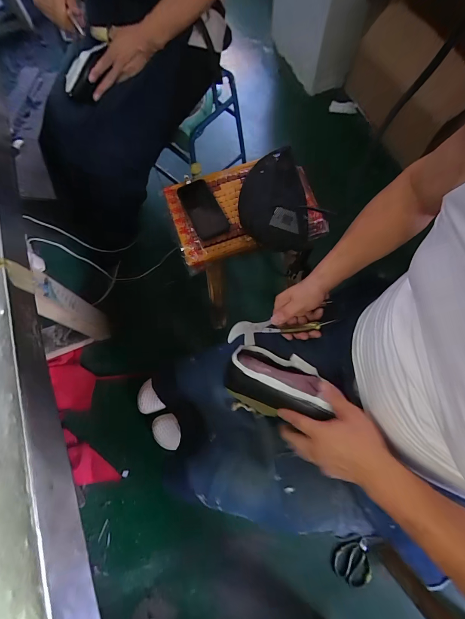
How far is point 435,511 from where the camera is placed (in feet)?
1.041

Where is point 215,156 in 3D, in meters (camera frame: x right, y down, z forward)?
(-0.075, -0.663, 1.229)

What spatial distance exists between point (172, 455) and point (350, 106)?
156.4 centimetres

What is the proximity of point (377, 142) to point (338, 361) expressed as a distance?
4.085 feet

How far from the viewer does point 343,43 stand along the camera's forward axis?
1063 millimetres

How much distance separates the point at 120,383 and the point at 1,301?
2.191ft

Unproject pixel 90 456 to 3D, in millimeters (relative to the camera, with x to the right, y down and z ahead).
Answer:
(-455, 471, 909)

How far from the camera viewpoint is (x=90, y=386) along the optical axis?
3.183 feet

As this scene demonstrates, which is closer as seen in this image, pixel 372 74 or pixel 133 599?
pixel 133 599

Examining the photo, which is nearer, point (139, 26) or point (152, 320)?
point (139, 26)

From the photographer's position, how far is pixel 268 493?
0.452m

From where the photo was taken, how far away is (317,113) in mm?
1269

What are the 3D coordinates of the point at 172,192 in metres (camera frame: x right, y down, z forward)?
(-0.152, -0.296, 0.715)

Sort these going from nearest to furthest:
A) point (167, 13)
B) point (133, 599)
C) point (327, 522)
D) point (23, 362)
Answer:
1. point (23, 362)
2. point (327, 522)
3. point (167, 13)
4. point (133, 599)

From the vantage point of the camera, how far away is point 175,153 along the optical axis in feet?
3.376

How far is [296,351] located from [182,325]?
25.07 inches

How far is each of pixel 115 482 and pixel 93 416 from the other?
0.218m

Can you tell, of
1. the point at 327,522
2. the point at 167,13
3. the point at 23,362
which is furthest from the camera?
the point at 167,13

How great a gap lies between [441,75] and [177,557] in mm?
1877

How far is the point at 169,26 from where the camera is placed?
1.951 feet

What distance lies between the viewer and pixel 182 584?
2.605ft

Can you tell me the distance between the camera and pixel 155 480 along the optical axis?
2.939 feet

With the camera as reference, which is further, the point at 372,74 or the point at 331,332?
the point at 372,74
